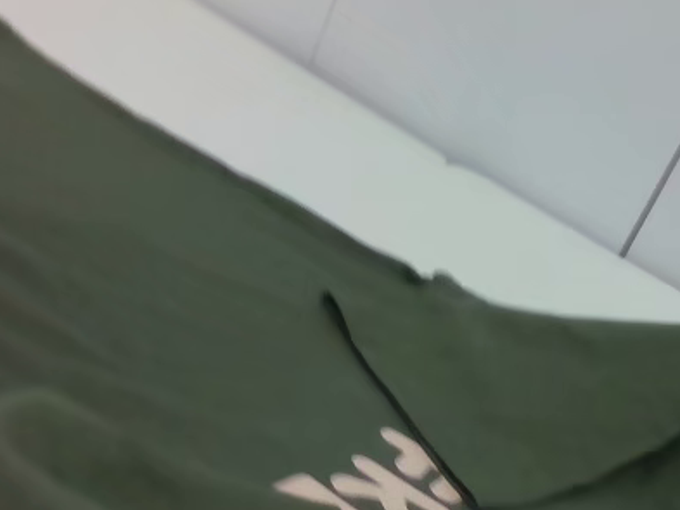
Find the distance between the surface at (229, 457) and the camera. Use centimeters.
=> 40.6
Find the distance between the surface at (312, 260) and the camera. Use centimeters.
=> 60.8
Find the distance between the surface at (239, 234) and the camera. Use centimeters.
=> 61.1
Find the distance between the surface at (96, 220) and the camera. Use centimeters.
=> 55.6
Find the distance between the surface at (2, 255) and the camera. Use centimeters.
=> 48.5
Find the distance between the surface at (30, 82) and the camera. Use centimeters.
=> 71.6
